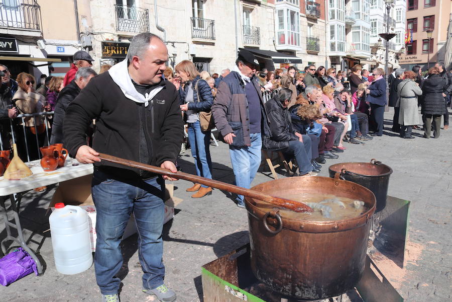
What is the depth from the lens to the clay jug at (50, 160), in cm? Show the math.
Edges: (49, 146), (49, 171)
Physical size parallel to the image plane ≈ 24.7 cm
Size in the image = 171 − 146 = 25 px
Focal length ≈ 370 px
Depth = focal length × physical size / size in the image = 370 × 24.7 / 25 = 365.6 cm
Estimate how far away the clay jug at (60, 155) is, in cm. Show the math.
Edges: (54, 143), (63, 166)
Physical size parallel to the image plane ≈ 24.9 cm
Size in the image = √((63 − 54)² + (166 − 143)²) = 25 px
Depth = focal length × physical size / size in the image = 370 × 24.9 / 25 = 368.5 cm
